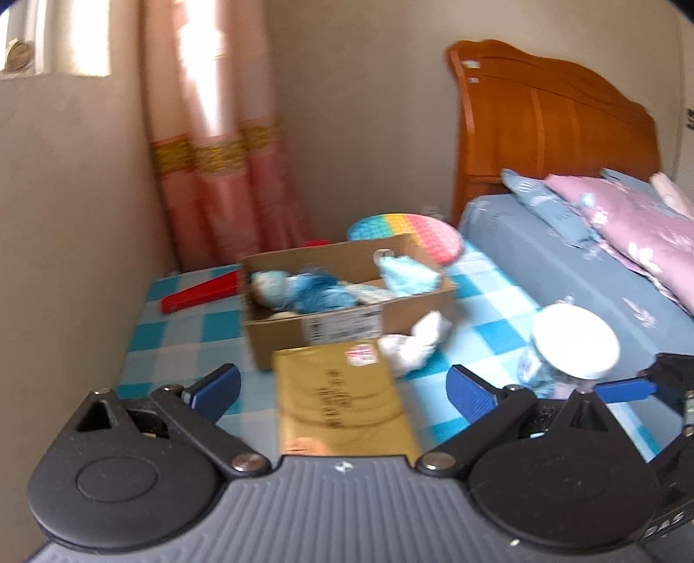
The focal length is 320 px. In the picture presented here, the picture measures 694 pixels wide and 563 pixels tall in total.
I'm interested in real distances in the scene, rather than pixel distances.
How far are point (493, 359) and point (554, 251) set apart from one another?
0.617 metres

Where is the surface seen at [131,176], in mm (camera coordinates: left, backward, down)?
(341, -414, -185)

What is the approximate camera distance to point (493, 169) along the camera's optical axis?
3.399 ft

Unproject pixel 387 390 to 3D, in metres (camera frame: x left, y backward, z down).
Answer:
(-0.034, -0.236, 0.075)

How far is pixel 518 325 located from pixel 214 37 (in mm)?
597

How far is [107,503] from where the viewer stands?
0.037 m

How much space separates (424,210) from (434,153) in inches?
9.75

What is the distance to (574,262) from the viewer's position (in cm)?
69.9

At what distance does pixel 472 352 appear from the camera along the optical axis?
0.342 m

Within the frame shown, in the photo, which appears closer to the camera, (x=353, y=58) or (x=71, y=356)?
(x=71, y=356)

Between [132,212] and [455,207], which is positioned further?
[455,207]

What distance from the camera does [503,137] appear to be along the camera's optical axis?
3.244 feet

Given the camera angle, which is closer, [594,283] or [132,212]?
[132,212]

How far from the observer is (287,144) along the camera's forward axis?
1025 mm

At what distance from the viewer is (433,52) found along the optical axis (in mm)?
912

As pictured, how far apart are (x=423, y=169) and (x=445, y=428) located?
112.8 cm

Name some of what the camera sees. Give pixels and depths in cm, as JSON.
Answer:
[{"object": "bed", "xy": [585, 268], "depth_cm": 67.3}, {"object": "gold tissue pack", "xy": [342, 399], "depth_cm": 23.0}, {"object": "white-lidded jar", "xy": [572, 342], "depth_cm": 24.6}, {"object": "blue tasselled soft toy", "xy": [303, 289], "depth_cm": 37.2}, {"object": "blue face mask", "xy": [407, 273], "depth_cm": 37.6}, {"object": "white knotted cloth", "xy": [411, 346], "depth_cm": 31.5}]

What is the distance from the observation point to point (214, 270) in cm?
50.0
